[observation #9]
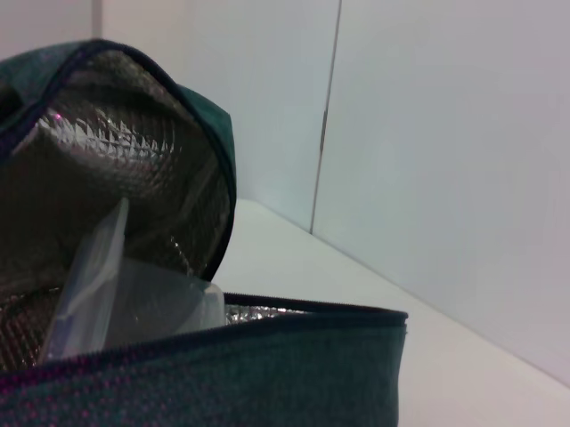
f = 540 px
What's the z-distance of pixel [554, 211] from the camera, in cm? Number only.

41.0

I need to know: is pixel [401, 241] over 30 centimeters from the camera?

Yes

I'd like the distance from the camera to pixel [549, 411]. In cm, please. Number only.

39.5

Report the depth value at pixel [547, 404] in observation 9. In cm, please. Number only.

40.3

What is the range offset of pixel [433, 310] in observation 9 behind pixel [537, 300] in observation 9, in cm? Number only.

8.8

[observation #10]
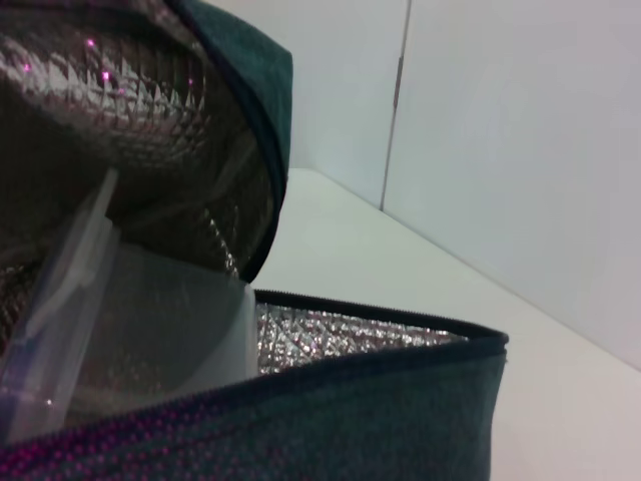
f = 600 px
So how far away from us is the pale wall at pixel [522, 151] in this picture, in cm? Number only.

45.8

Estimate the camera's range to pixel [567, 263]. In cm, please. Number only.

44.4

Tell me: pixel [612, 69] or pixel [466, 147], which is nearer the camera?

pixel [612, 69]

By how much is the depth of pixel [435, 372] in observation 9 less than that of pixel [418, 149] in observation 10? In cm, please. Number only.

13.3

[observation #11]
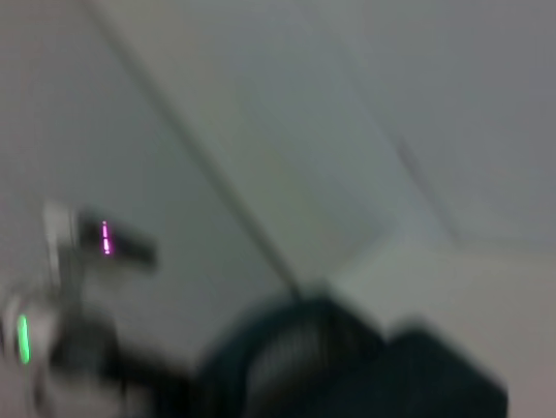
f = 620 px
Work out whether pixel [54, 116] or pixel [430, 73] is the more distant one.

pixel [54, 116]

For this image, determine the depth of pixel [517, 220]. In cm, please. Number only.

65.1

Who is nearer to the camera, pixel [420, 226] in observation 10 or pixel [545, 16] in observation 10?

pixel [545, 16] in observation 10

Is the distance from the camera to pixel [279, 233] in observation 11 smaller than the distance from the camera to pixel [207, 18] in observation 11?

No

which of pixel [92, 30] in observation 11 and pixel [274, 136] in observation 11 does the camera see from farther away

pixel [92, 30] in observation 11

